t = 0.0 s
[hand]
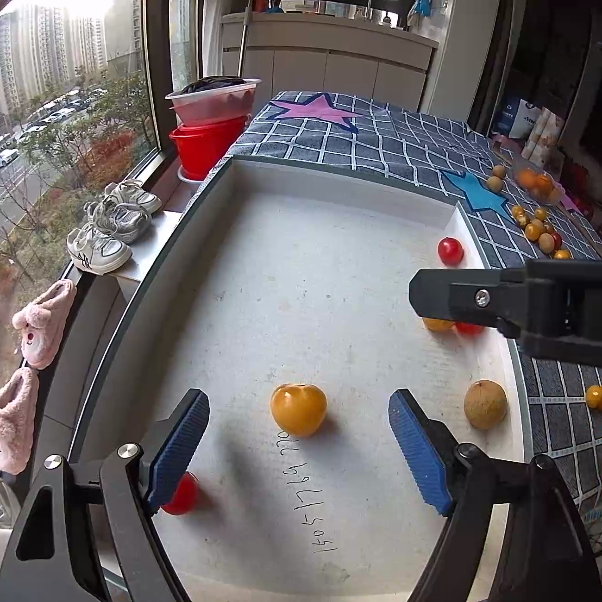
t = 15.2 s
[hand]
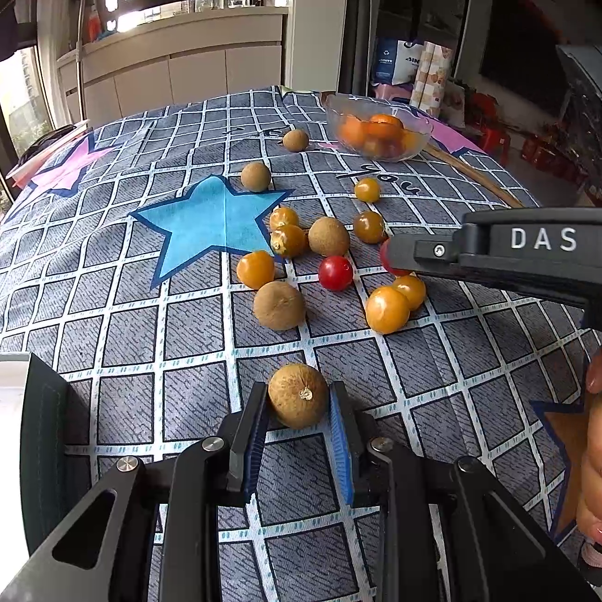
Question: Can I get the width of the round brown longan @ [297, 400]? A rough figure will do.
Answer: 23 mm.

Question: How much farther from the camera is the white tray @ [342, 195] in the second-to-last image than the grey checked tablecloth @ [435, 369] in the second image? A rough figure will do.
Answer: 94 mm.

